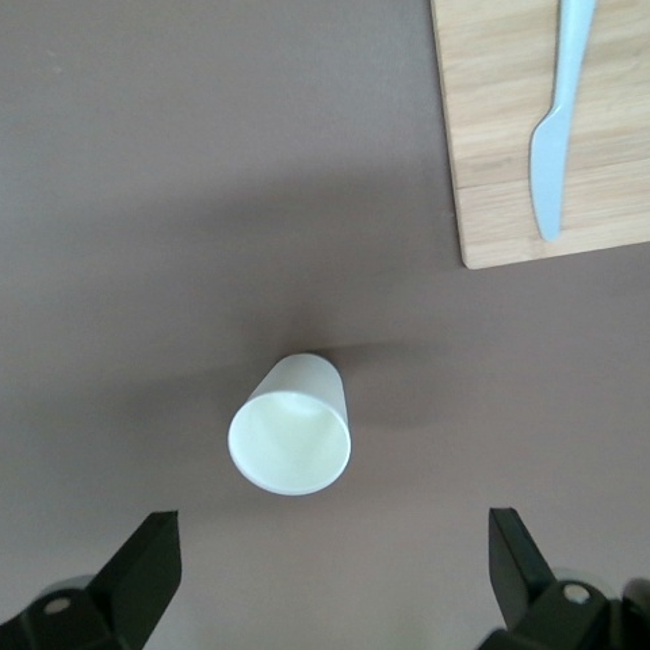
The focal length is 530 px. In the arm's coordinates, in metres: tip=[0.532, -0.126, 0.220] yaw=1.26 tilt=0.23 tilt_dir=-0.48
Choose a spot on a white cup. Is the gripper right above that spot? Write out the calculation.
White cup: pixel (291, 427)
Spot straight below the gripper: (362, 304)
Error right in the image ~ -0.053 m
Error up in the image ~ -0.088 m
Image right, in the arm's axes = (cos(yaw), sin(yaw)) = (cos(1.26), sin(1.26)) = (0.306, 0.952)
Image up, in the arm's axes = (-sin(yaw), cos(yaw)) = (-0.952, 0.306)
Move = error right * image right + error up * image up = -0.053 * (0.306, 0.952) + (-0.088) * (-0.952, 0.306) = (0.068, -0.077) m
Goal = tip + move = (0.532, -0.126) + (0.068, -0.077) = (0.600, -0.203) m
Length of the move = sqrt(0.068**2 + (-0.077)**2) = 0.103 m
Lined up (within 0.02 m)? 0.103 >= 0.02, so no
